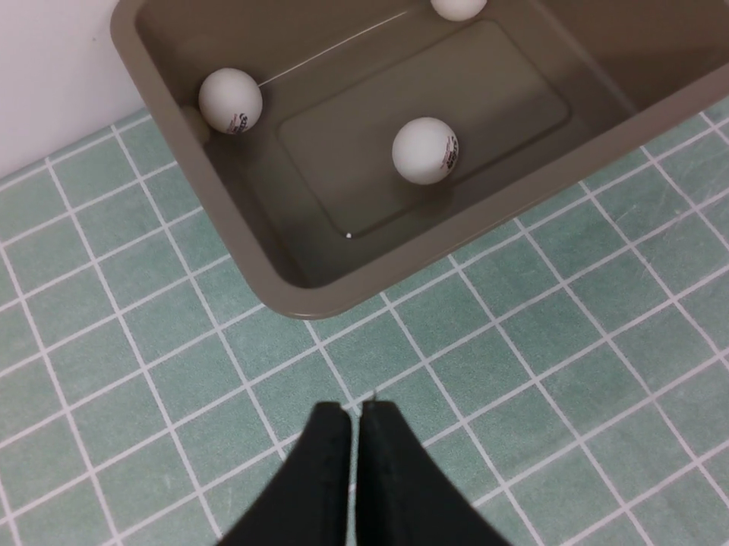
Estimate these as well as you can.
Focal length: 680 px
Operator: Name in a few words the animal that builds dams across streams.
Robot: The beaver
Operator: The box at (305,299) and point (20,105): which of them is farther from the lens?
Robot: Point (20,105)
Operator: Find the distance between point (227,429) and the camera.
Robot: Roughly 38.0 cm
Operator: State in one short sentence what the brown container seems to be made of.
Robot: It seems to be made of plastic.
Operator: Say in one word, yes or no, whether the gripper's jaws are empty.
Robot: Yes
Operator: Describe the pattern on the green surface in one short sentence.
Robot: It has a grid of pale lines dividing it into squares.
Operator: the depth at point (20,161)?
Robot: Roughly 44.5 cm
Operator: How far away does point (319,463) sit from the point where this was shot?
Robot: Roughly 9.1 cm
